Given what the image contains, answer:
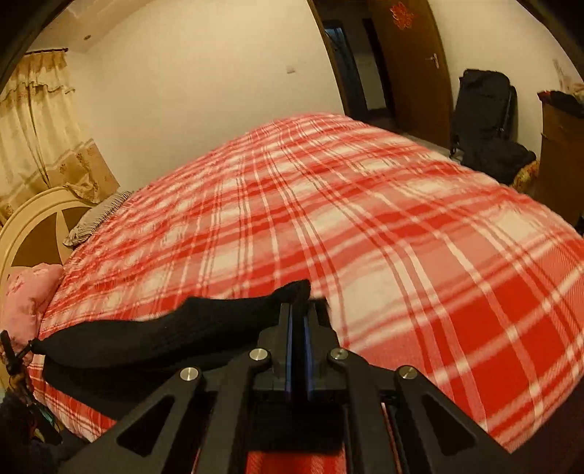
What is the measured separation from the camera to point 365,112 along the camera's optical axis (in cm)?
326.2

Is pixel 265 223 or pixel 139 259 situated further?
pixel 139 259

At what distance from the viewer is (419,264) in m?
0.163

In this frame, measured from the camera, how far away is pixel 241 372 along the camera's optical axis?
0.066 meters

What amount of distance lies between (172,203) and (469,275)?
0.849 metres

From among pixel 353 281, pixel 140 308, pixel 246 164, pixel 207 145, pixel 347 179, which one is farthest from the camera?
pixel 207 145

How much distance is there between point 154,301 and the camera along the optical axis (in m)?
0.319

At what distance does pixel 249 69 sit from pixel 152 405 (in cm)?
250.8

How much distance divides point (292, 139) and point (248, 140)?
0.471m

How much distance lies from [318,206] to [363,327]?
0.833ft

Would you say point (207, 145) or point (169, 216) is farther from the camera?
point (207, 145)

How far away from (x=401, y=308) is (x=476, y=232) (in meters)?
0.111

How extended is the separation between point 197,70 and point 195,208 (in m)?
2.074

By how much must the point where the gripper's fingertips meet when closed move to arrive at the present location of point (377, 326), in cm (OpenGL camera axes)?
(5.5, -1.4, -0.9)

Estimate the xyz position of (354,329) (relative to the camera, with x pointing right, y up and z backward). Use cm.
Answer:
(4.2, -5.5, -14.7)

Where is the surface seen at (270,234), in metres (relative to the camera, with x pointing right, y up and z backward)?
(-0.038, 0.025, -0.350)

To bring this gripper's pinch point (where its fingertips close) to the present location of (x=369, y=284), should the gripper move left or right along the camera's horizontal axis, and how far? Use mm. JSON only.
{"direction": "right", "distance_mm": 60}

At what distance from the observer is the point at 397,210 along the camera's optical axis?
0.254 metres

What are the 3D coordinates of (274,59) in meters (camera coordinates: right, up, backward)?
(-0.206, 1.939, -1.638)

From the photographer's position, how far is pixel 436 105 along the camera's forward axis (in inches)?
62.73

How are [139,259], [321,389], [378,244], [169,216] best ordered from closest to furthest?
[321,389] < [378,244] < [139,259] < [169,216]

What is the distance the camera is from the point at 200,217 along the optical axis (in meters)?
0.508

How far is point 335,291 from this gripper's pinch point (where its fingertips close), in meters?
0.069

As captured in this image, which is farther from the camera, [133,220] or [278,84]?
[278,84]

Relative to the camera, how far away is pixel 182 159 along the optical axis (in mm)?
2059

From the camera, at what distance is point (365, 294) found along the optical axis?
168 millimetres

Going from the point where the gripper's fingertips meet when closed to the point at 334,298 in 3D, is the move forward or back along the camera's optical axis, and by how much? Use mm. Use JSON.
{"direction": "forward", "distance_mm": 53}
